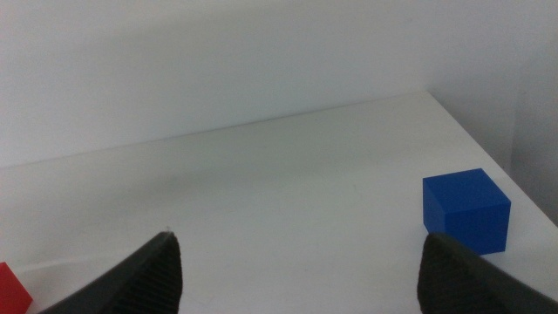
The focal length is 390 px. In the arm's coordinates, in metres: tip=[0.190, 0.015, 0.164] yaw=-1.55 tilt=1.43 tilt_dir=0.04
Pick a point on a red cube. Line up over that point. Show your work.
Red cube: pixel (16, 299)
Where the gripper would land: below the image
Error right in the image ≈ -0.269 m
Error up in the image ≈ 0.157 m
Image right, in the arm's axes = (cos(yaw), sin(yaw)) = (cos(-1.55), sin(-1.55)) = (0.021, -1.000)
Image up, in the arm's axes = (-sin(yaw), cos(yaw)) = (1.000, 0.021)
Move = error right × image right + error up × image up = -0.269 × (0.021, -1.000) + 0.157 × (1.000, 0.021) = (0.151, 0.272) m
Goal = tip + move = (0.190, 0.015) + (0.151, 0.272) = (0.341, 0.287) m
Length of the move = √(0.151² + 0.272²) = 0.311 m
Lined up before moving (within 0.02 m)? 0.311 ≥ 0.02, so no
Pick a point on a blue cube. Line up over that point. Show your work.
Blue cube: pixel (466, 204)
Where the gripper would land: below the image
Error right in the image ≈ 0.115 m
Error up in the image ≈ 0.152 m
Image right, in the arm's axes = (cos(yaw), sin(yaw)) = (cos(-1.55), sin(-1.55)) = (0.021, -1.000)
Image up, in the arm's axes = (-sin(yaw), cos(yaw)) = (1.000, 0.021)
Move = error right × image right + error up × image up = 0.115 × (0.021, -1.000) + 0.152 × (1.000, 0.021) = (0.154, -0.112) m
Goal = tip + move = (0.190, 0.015) + (0.154, -0.112) = (0.344, -0.097) m
Length of the move = √(0.154² + (-0.112)²) = 0.190 m
Lined up before moving (within 0.02 m)? 0.190 ≥ 0.02, so no
